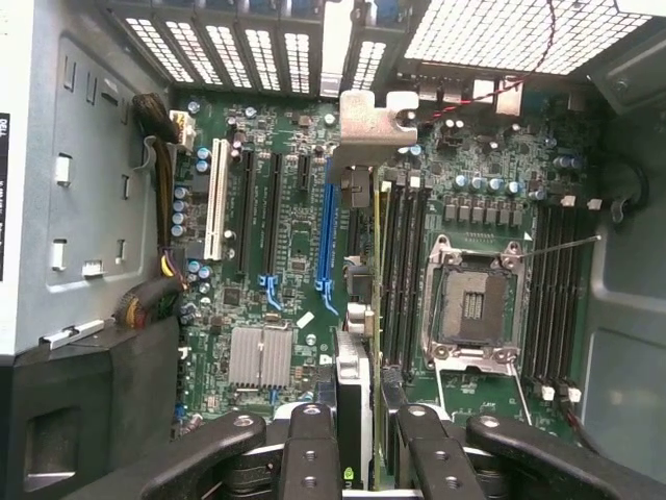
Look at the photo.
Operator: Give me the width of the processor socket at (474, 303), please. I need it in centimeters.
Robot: Probably around 7 cm.
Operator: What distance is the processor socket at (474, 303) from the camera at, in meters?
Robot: The depth is 0.31 m.
